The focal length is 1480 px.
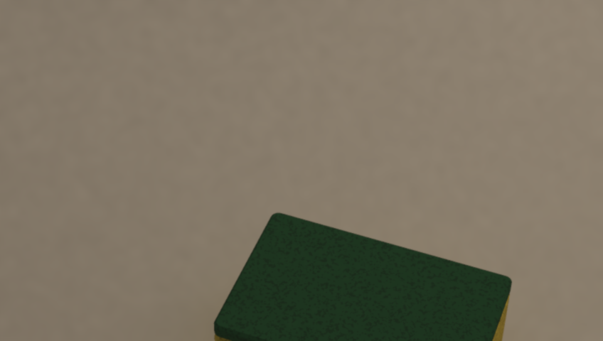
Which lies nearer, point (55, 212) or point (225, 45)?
point (55, 212)

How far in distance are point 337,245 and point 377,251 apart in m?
0.015

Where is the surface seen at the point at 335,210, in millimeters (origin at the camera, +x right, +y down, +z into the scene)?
(14, 17, 613)

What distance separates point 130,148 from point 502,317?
0.619 feet

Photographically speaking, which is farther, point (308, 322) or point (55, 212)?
point (55, 212)

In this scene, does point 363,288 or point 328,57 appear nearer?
point 363,288

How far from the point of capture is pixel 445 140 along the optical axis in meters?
0.644

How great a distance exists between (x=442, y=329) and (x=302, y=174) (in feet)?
0.428

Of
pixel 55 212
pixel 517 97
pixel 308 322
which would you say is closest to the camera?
pixel 308 322

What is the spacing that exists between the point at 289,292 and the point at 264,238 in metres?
0.028

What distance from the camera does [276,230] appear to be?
55.3 centimetres

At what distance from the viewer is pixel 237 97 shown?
66.2 centimetres

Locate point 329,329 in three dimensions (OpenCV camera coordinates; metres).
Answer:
(0.010, 0.056, 0.520)

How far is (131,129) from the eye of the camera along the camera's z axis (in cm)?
64.6

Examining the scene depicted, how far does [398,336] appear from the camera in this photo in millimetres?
518

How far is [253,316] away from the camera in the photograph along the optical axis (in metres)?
0.523

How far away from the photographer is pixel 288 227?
0.554m

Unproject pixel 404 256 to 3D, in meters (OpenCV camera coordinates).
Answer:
(0.038, 0.031, 0.545)

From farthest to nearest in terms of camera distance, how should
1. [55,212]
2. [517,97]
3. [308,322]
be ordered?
[517,97], [55,212], [308,322]

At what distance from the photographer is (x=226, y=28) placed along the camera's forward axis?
697 millimetres

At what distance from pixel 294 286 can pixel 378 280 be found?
0.031m

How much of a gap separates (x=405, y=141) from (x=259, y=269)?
0.427 ft

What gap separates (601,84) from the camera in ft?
2.203
